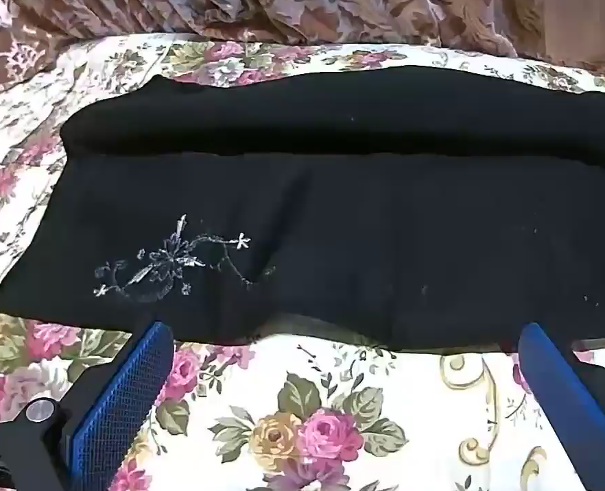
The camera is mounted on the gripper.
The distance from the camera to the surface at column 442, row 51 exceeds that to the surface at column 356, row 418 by 27.9 cm.
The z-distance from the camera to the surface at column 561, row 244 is 26.0 cm.
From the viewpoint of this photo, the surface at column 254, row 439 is 21.6 cm away.
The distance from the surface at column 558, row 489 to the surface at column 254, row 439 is 16.7 cm.
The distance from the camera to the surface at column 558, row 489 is 16.6 cm.
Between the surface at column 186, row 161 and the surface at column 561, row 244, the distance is 32.0 cm.
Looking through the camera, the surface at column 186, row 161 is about 37.1 cm away.
